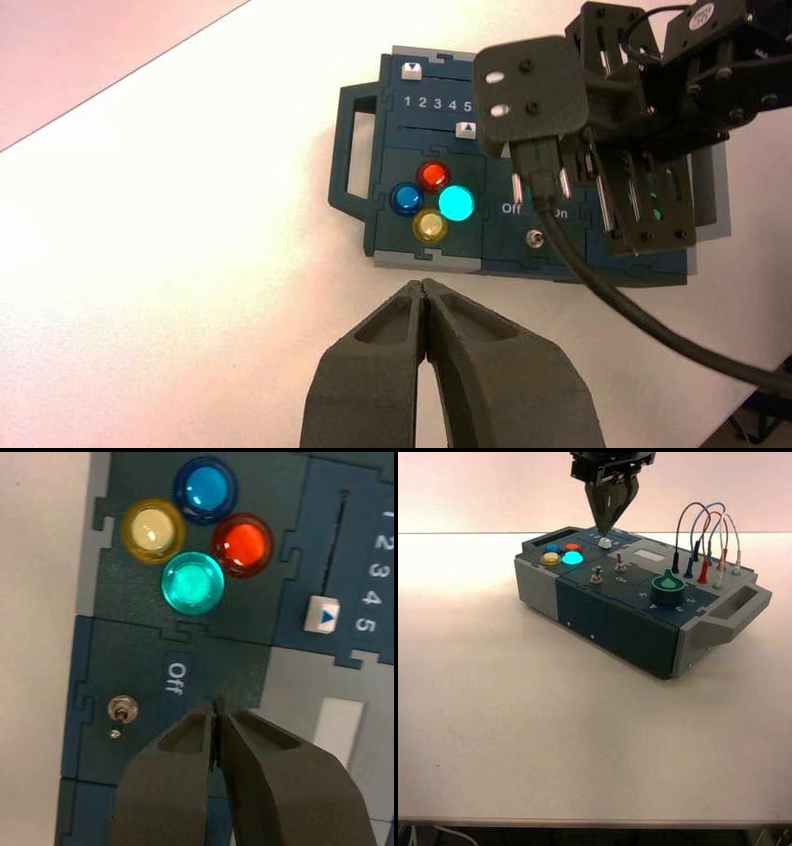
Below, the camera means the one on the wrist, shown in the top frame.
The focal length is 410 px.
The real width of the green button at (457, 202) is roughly 1.4 inches.
